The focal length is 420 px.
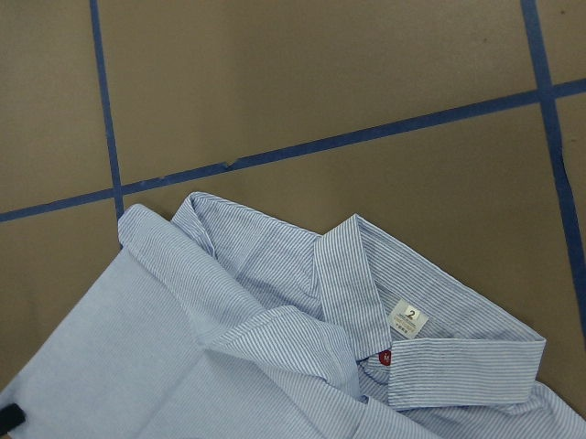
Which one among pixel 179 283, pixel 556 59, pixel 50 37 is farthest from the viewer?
pixel 50 37

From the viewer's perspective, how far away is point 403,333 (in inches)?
13.06

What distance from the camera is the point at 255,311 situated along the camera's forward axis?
0.358 metres

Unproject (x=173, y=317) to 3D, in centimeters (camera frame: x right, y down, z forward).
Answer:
(-11.1, 9.2, 39.1)

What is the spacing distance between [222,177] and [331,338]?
6.82 inches

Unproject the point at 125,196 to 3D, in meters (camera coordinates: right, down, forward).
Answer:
(-0.168, -0.022, 0.422)

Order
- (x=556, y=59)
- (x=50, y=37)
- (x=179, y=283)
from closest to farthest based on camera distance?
(x=556, y=59) < (x=179, y=283) < (x=50, y=37)

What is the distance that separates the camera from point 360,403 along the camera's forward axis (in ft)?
0.995

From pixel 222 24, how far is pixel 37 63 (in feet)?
0.764

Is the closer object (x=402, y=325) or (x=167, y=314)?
(x=402, y=325)

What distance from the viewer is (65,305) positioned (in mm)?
444

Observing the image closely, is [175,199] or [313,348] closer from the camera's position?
[313,348]

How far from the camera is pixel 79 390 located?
425 mm

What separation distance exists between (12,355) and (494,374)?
48.6 centimetres

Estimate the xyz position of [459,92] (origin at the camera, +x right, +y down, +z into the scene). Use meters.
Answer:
(0.129, -0.098, 0.331)

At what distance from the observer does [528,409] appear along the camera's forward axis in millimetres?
303

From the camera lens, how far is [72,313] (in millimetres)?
431

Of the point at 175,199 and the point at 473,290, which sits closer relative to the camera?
the point at 473,290

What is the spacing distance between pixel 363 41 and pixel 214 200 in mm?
188

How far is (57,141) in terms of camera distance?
1.489ft

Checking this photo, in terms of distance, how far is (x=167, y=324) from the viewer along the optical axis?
1.291 feet

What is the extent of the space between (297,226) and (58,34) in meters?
0.347

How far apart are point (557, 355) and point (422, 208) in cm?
14.4
